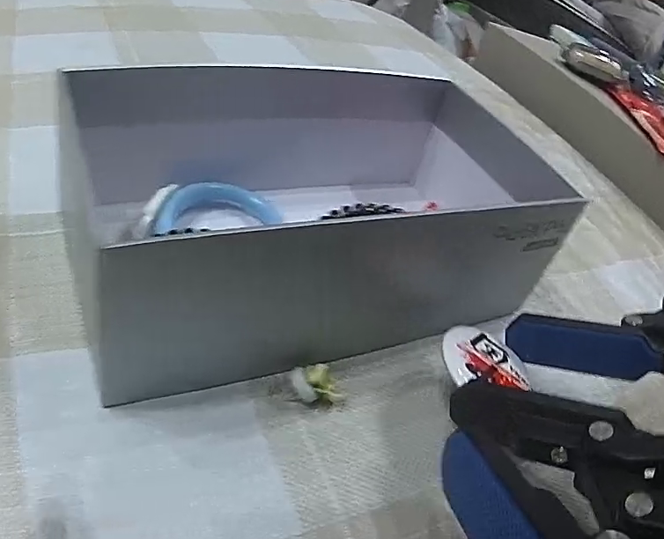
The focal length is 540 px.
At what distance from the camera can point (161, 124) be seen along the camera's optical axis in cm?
19.4

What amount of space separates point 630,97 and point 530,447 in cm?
44.6

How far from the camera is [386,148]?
261 millimetres

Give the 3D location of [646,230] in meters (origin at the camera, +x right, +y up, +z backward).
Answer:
(0.244, 0.030, -0.365)

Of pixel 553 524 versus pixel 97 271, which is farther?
pixel 97 271

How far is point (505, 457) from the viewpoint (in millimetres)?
98

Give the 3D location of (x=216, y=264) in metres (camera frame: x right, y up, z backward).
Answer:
(-0.027, 0.001, -0.125)

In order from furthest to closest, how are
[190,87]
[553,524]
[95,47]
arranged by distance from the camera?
1. [95,47]
2. [190,87]
3. [553,524]

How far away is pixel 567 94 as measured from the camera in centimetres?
44.6

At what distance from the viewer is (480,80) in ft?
1.594

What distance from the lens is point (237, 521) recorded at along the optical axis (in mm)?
132

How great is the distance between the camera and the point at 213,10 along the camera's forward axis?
44.2 centimetres

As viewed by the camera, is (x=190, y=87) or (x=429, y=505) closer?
(x=429, y=505)

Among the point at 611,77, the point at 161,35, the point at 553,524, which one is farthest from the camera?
the point at 611,77

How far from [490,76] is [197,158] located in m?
0.413

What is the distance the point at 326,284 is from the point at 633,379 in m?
0.113

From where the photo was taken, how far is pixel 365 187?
0.270 metres

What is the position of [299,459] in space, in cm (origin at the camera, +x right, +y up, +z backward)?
(-0.8, -5.6, -15.3)

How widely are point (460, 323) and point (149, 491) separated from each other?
0.439 feet

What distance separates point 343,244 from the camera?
0.142 m

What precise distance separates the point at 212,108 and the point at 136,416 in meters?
0.119

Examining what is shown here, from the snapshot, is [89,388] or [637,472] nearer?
[637,472]

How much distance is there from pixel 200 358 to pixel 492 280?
0.368 feet
